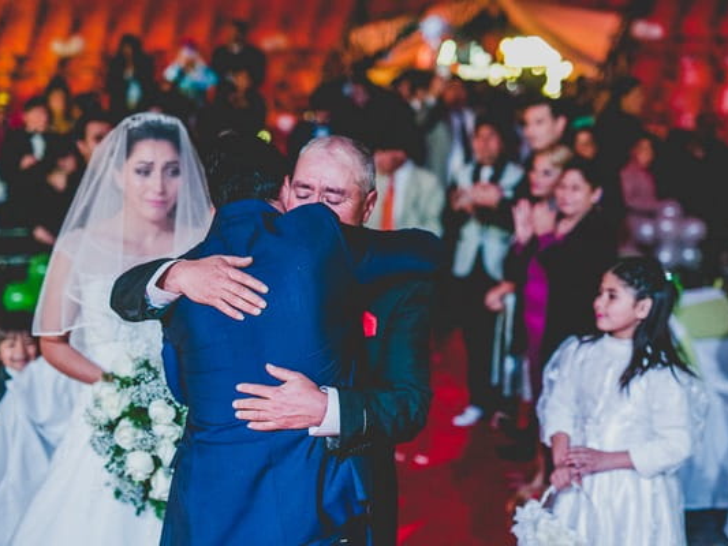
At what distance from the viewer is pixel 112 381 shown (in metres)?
2.69

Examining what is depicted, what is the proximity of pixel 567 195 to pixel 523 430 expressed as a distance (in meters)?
1.45

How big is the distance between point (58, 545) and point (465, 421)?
2.62 metres

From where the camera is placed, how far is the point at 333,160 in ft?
6.39

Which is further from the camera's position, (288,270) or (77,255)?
(77,255)

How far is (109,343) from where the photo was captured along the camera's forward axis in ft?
9.60

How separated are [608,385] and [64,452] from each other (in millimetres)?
1713

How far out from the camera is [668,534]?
276cm

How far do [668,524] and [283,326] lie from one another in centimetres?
169

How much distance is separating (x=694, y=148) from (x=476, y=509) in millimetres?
3965

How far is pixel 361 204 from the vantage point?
1.97 m

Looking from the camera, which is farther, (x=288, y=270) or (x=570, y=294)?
(x=570, y=294)

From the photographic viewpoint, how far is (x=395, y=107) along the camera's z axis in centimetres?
532

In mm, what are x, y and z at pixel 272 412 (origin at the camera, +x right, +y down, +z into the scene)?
(-166, 254, 1646)

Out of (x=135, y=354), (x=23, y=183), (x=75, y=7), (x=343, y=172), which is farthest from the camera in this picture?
(x=75, y=7)

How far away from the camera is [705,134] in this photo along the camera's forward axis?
748cm

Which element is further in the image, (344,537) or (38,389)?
(38,389)

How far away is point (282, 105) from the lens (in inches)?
416

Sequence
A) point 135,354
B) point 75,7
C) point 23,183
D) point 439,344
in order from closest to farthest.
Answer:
point 135,354 < point 23,183 < point 439,344 < point 75,7

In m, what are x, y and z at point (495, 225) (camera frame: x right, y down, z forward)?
(0.71, -0.26, 4.93)

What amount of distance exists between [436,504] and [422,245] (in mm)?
2311

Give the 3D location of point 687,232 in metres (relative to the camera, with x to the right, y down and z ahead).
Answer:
(1.80, -0.22, 5.00)

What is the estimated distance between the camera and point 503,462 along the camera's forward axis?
4.38 metres
